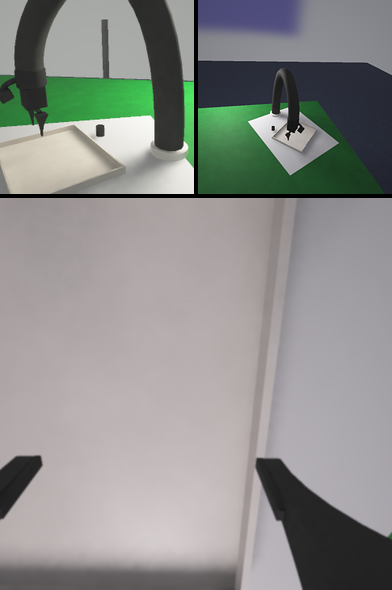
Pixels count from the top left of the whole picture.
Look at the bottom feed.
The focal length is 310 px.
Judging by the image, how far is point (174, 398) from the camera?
5.81 inches

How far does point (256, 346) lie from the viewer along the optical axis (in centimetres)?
14.0

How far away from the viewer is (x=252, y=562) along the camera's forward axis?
19.1 centimetres

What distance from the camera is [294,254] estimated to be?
5.11 inches

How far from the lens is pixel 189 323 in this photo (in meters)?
0.135

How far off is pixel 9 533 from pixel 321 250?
0.716ft

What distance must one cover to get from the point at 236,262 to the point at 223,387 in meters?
0.055

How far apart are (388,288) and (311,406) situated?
0.200 feet

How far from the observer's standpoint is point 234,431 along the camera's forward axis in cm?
15.5

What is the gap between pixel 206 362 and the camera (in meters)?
0.142

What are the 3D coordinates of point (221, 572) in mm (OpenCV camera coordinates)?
(15, 110, 189)

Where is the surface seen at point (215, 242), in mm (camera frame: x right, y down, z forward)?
(8, -61, 124)

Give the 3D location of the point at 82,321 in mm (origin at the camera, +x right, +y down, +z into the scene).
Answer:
(-50, -32, 133)

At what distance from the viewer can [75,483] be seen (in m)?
0.163

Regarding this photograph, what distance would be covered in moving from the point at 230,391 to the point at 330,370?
0.048m

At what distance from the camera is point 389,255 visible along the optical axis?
0.432 feet

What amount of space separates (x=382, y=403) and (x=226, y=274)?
10.0cm
